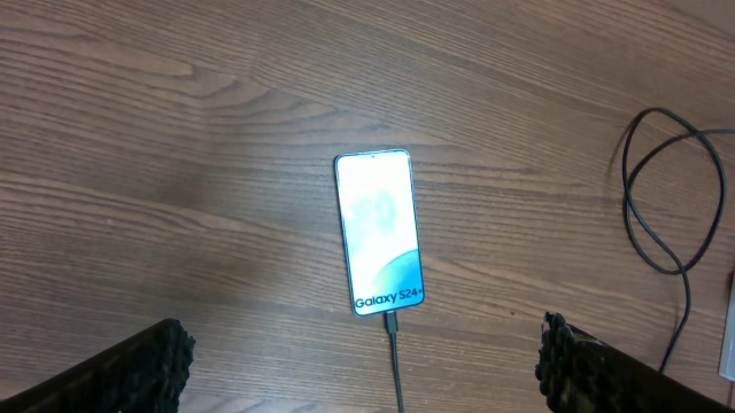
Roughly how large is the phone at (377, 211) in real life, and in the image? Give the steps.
Physical size ≈ 15.6 cm
Opposite edges: (371, 151), (388, 310)
Size in the image = √((388 - 371)² + (310 - 151)²) = 160 px
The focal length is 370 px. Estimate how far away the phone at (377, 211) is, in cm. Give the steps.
Depth = focal length × physical size / size in the image = 370 × 15.6 / 160 = 36.1 cm
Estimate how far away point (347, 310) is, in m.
0.367
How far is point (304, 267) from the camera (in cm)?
35.4
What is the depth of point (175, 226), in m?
0.323
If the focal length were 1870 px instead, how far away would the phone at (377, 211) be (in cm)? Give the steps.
Depth = focal length × physical size / size in the image = 1870 × 15.6 / 160 = 182.3 cm
